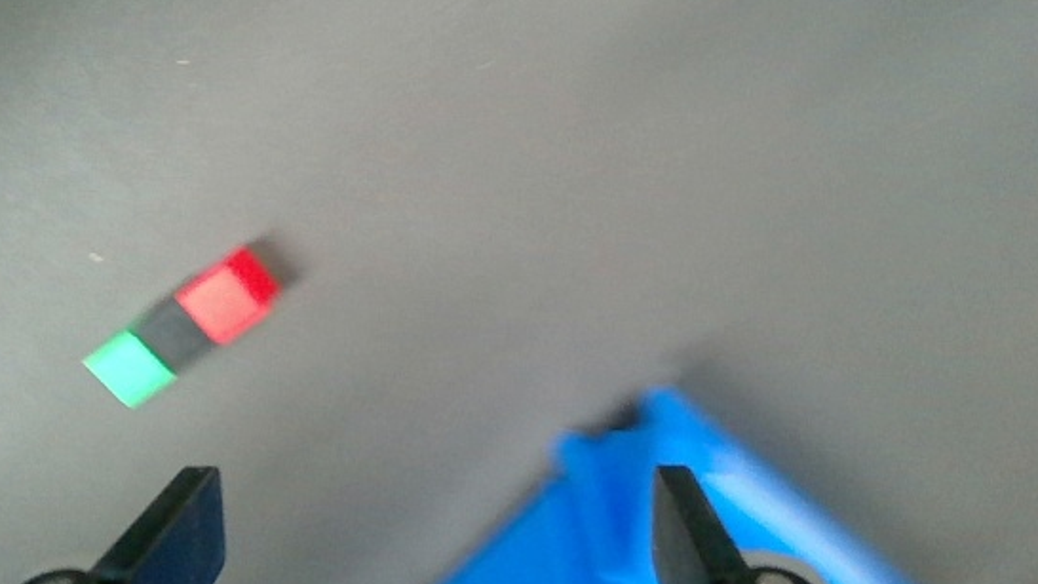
Query: To pick up the green cube, how wide is it across in centimeters? Digits only.
Result: 3.7
Query: Depth reading at the green cube in centimeters? Digits only.
Result: 40.2
